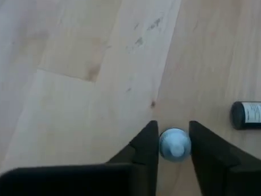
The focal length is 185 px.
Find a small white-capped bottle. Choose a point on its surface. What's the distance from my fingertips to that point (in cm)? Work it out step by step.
Where the fingertips would meet: at (174, 127), depth ≈ 11.0 cm
Small white-capped bottle: at (174, 144), depth ≈ 9.4 cm
Ahead = object depth − fingertip depth = 9.4 − 11.0 = -1.6 cm
Right of the fingertips ≈ -0.1 cm
Down from the fingertips ≈ 0.6 cm
Total distance = √(ahead² + right² + down²) = √((-1.6)² + (-0.1)² + 0.6²) = 1.7 cm
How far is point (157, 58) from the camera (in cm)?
13.1
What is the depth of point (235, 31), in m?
0.134
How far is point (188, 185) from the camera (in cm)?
11.6
